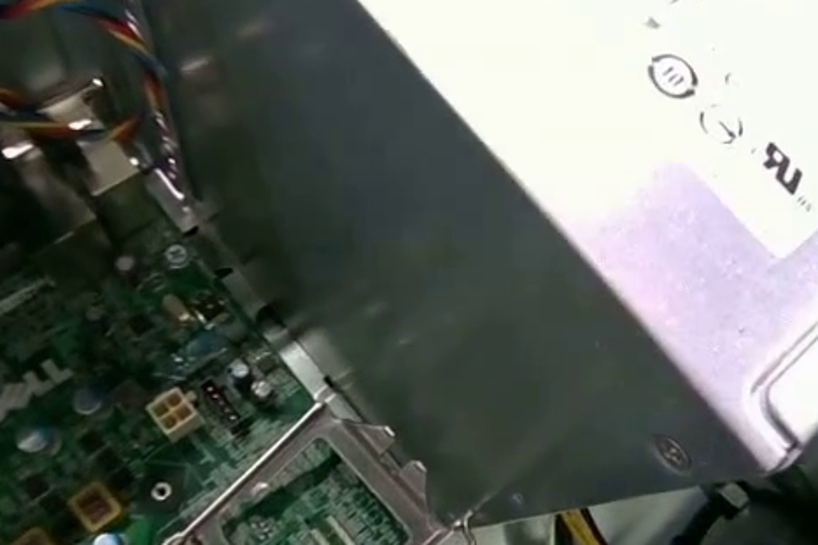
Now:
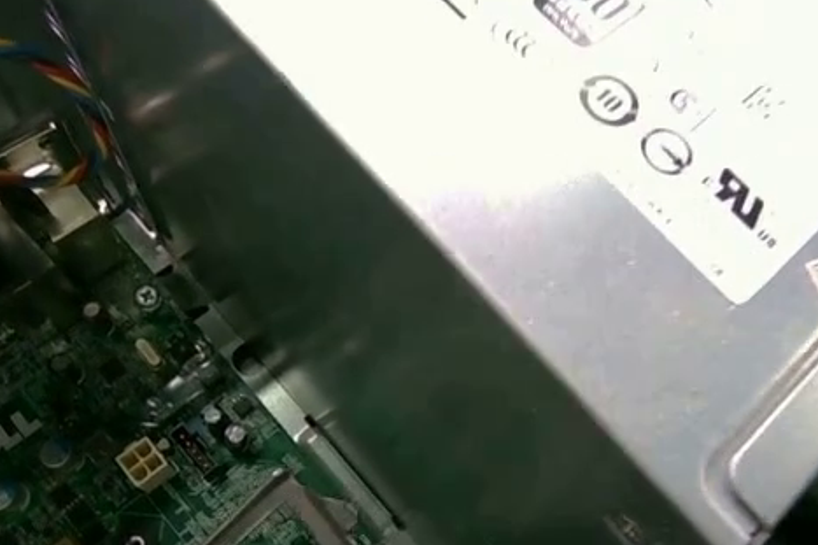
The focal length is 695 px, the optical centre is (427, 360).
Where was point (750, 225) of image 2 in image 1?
[791, 191]
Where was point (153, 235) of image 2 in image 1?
[181, 196]
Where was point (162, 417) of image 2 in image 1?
[188, 371]
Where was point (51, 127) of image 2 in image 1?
[96, 83]
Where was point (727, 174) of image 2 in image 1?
[772, 147]
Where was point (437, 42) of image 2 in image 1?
[524, 16]
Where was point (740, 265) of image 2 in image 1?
[781, 225]
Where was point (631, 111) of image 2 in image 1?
[691, 87]
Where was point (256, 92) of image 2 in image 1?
[357, 51]
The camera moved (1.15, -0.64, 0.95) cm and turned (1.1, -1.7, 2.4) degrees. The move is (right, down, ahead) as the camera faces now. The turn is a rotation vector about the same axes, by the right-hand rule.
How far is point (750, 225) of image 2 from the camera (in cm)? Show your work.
Match in image 1: (791, 191)
Lens distortion: small
With the camera's turn undone = (791, 191) rotated by (-1.1, 1.7, -2.4) degrees = (809, 187)
Shift in x = 809 − 750 = 59 px
Pixels from centre = 809 − 427 = 382 px
Depth = (focal length × move right − pixels from centre × move ahead) ÷ shift = (695 × 1.15 − 382 × 0.95) ÷ 59 = (799.25 − 362.9) ÷ 59 = 436.35 ÷ 59 = 7.4 cm
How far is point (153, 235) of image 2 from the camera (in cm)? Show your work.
Match in image 1: (181, 196)
Lens distortion: small
With the camera's turn undone = (181, 196) rotated by (-1.1, 1.7, -2.4) degrees = (199, 221)
Shift in x = 199 − 153 = 46 px
Pixels from centre = 199 − 427 = -228 px
Depth = (focal length × move right − pixels from centre × move ahead) ÷ shift = (695 × 1.15 − (-228) × 0.95) ÷ 46 = (799.25 − (-216.6)) ÷ 46 = 1015.85 ÷ 46 = 22.1 cm
